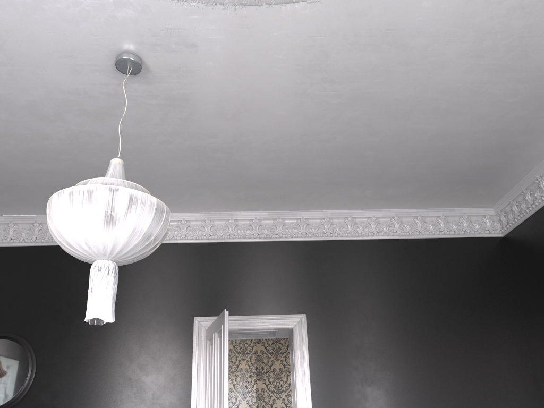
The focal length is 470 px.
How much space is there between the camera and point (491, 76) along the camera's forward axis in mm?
4032

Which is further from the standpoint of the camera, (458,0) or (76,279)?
(76,279)

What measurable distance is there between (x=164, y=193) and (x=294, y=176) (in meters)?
1.61

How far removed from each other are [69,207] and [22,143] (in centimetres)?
239

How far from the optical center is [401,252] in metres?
6.32

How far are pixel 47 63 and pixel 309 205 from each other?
11.7 ft

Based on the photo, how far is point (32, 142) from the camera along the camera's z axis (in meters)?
4.68

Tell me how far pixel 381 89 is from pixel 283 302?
2992mm

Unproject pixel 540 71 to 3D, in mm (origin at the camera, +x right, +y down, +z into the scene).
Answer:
(2272, -1204, 3994)

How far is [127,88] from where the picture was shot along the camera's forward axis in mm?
3999

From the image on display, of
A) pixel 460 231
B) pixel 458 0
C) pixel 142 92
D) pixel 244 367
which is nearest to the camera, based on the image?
pixel 458 0

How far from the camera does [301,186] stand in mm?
5729

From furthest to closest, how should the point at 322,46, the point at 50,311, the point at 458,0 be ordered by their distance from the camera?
1. the point at 50,311
2. the point at 322,46
3. the point at 458,0

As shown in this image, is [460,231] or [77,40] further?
[460,231]

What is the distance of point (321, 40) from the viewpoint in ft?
11.8

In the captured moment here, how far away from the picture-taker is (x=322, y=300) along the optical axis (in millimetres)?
6000

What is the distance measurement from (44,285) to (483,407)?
18.2ft

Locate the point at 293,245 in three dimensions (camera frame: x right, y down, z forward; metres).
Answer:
(0.29, 0.43, 6.30)

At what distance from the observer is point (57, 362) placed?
5563mm

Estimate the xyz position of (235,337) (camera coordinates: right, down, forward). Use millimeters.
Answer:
(-492, 1678, 6366)

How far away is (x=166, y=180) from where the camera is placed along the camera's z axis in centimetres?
547

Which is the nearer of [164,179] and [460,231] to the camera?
[164,179]

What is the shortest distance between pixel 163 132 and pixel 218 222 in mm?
1990
